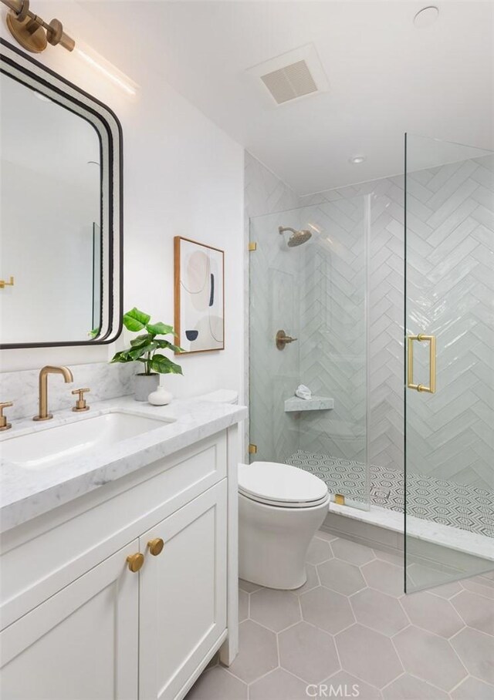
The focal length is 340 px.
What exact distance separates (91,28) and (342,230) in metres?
1.59

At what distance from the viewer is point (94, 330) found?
4.43 ft

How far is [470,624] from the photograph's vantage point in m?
1.42

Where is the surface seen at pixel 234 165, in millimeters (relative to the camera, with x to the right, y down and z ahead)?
(-82, -1189, 2217)

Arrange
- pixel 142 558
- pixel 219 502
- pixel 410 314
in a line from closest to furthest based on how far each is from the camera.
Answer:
pixel 142 558, pixel 219 502, pixel 410 314

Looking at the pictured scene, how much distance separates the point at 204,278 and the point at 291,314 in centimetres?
82

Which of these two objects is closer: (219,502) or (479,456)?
(219,502)

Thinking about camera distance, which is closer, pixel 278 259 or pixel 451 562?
pixel 451 562

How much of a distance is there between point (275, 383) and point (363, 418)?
659 mm

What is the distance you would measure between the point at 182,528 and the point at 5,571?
482 mm

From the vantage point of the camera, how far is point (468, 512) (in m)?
1.62

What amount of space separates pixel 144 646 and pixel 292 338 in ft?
6.43

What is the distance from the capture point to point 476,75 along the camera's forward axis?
65.1 inches

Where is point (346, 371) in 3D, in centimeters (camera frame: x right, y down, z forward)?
(67, 15, 232)

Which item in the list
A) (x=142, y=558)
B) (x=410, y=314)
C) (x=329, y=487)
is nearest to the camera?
(x=142, y=558)

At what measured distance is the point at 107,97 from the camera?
55.4 inches

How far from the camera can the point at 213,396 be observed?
1.88 metres

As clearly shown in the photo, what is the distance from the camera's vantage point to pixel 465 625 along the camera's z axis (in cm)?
141

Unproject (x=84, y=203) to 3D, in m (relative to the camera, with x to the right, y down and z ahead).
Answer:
(-0.63, -0.56, 1.33)

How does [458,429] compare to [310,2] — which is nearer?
[310,2]

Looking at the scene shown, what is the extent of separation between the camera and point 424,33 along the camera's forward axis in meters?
1.41

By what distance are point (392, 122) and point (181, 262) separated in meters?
1.53

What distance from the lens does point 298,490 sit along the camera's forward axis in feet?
5.13
